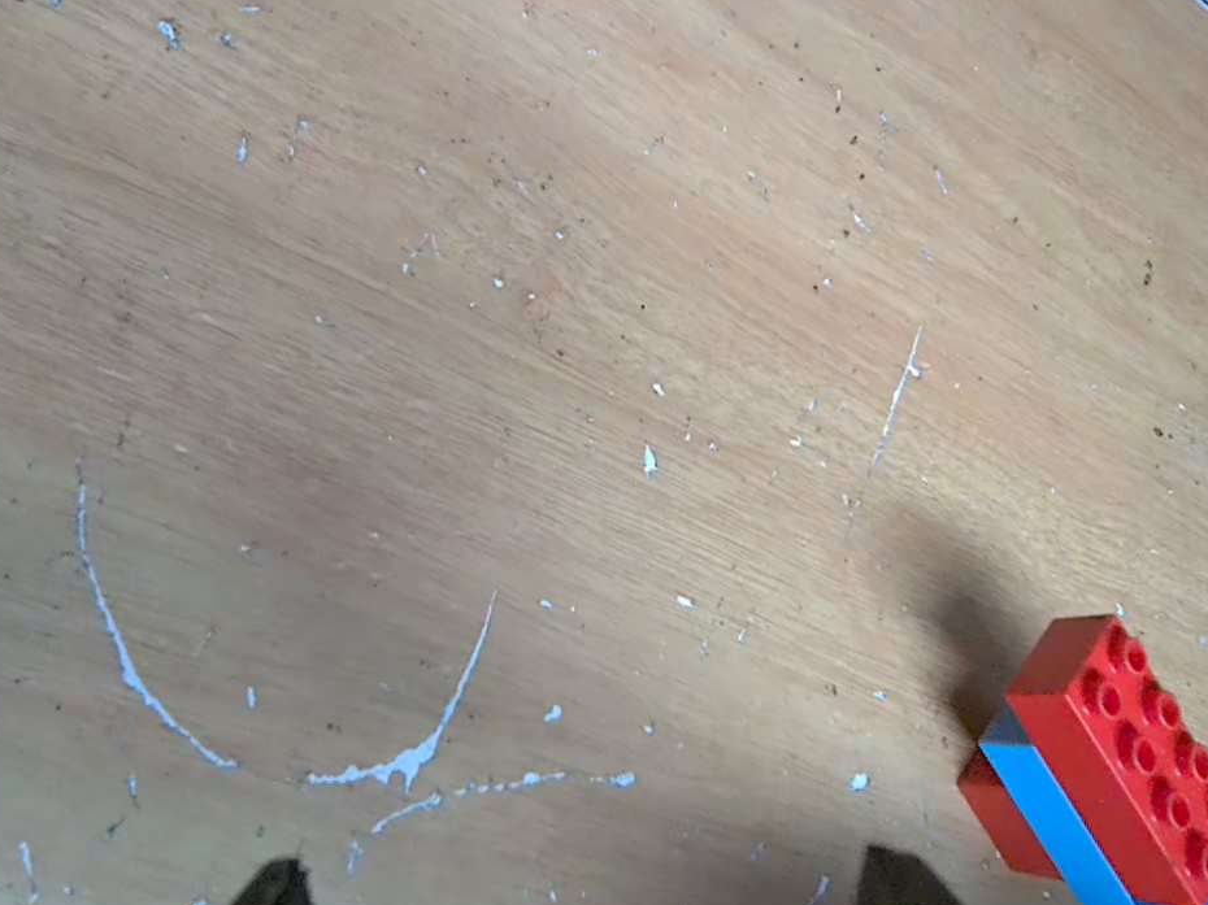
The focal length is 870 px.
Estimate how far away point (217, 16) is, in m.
0.232
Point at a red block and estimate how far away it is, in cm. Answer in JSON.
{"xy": [1119, 747], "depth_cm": 22.7}
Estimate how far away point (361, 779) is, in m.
0.201
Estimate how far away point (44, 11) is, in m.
0.213
